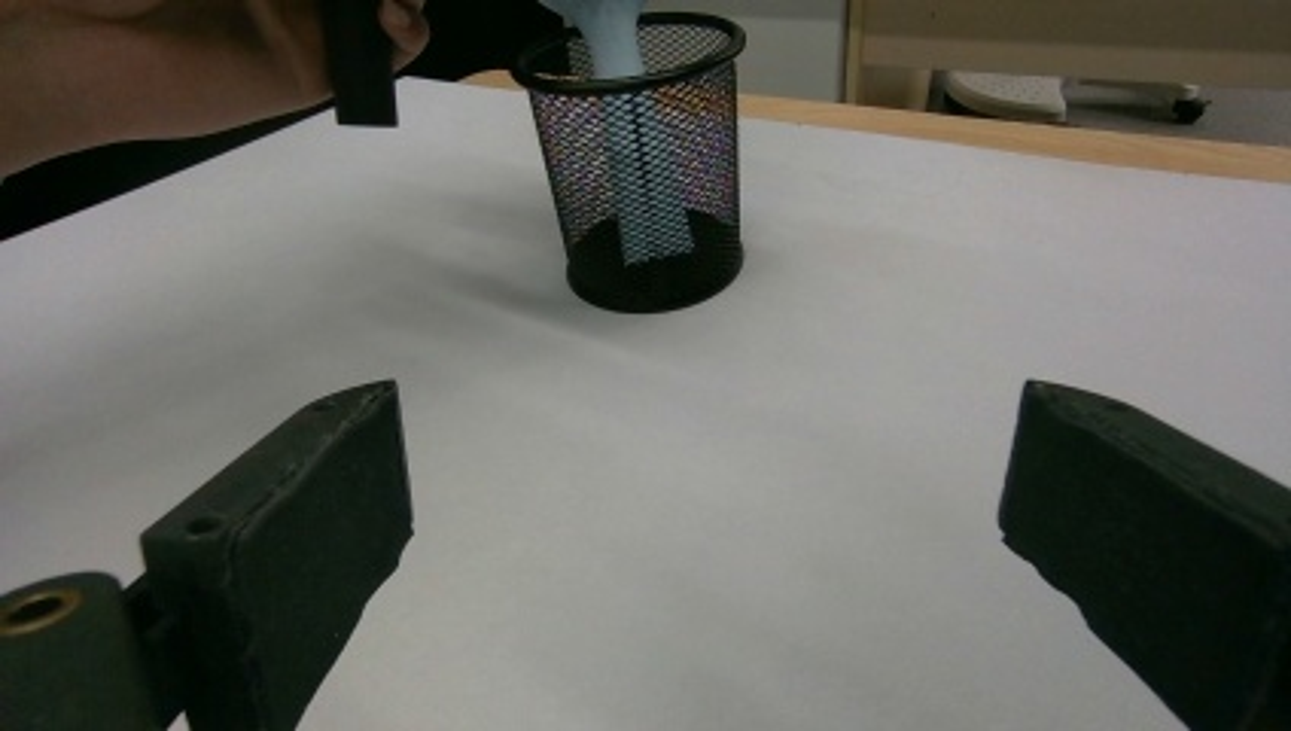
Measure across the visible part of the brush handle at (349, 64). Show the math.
Real span: about 2.4 cm
Opposite edges: (327, 67), (390, 59)
Span in pixels = sqrt((390 - 327)^2 + (67 - 59)^2) = 64 px
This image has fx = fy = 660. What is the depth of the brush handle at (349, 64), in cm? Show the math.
Distance = focal length * real span / span in pixels = 660 * 2.4 / 64 = 24.8 cm
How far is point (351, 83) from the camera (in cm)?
25.5
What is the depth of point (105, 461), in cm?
25.2
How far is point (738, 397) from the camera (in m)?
0.24
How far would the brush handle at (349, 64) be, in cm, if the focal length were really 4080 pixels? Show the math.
Distance = focal length * real span / span in pixels = 4080 * 2.4 / 64 = 153.0 cm
